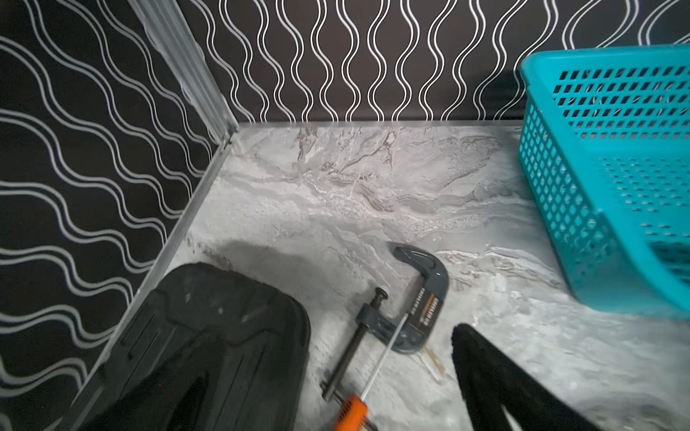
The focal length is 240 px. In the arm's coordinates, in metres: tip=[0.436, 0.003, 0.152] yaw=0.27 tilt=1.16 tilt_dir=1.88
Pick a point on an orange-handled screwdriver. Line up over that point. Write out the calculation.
Orange-handled screwdriver: at (350, 410)
Spot straight below the gripper: (358, 381)
Gap right in the picture ~ -0.005 m
Gap up in the picture ~ -0.019 m
Picture right, in the arm's axes = (cos(yaw), sin(yaw)) = (cos(0.27), sin(0.27)) = (0.964, 0.267)
Picture up, in the arm's axes = (-sin(yaw), cos(yaw)) = (-0.267, 0.964)
Move = gap right * picture right + gap up * picture up = -0.005 * (0.964, 0.267) + (-0.019) * (-0.267, 0.964) = (0.000, -0.020) m
New position = tip + move = (0.436, 0.003) + (0.000, -0.020) = (0.436, -0.017) m
Length of the move = sqrt(0.000**2 + (-0.020)**2) = 0.02000 m
Already lined up (within 0.02 m)? 0.02000 >= 0.02, so no
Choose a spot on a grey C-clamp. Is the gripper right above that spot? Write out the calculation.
Grey C-clamp: at (421, 298)
Spot straight below the gripper: (358, 381)
Gap right in the picture ~ 0.064 m
Gap up in the picture ~ 0.058 m
Picture right, in the arm's axes = (cos(yaw), sin(yaw)) = (cos(0.27), sin(0.27)) = (0.964, 0.267)
Picture up, in the arm's axes = (-sin(yaw), cos(yaw)) = (-0.267, 0.964)
Move = gap right * picture right + gap up * picture up = 0.064 * (0.964, 0.267) + 0.058 * (-0.267, 0.964) = (0.046, 0.073) m
New position = tip + move = (0.436, 0.003) + (0.046, 0.073) = (0.482, 0.076) m
Length of the move = sqrt(0.046**2 + 0.073**2) = 0.086 m
Lined up (within 0.02 m)? 0.086 >= 0.02, so no
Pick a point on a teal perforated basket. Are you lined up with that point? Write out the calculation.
Teal perforated basket: at (560, 194)
Spot straight below the gripper: (358, 381)
Gap right in the picture ~ 0.196 m
Gap up in the picture ~ 0.124 m
Picture right, in the arm's axes = (cos(yaw), sin(yaw)) = (cos(0.27), sin(0.27)) = (0.964, 0.267)
Picture up, in the arm's axes = (-sin(yaw), cos(yaw)) = (-0.267, 0.964)
Move = gap right * picture right + gap up * picture up = 0.196 * (0.964, 0.267) + 0.124 * (-0.267, 0.964) = (0.156, 0.172) m
New position = tip + move = (0.436, 0.003) + (0.156, 0.172) = (0.592, 0.175) m
Length of the move = sqrt(0.156**2 + 0.172**2) = 0.232 m
Lined up (within 0.02 m)? 0.232 >= 0.02, so no
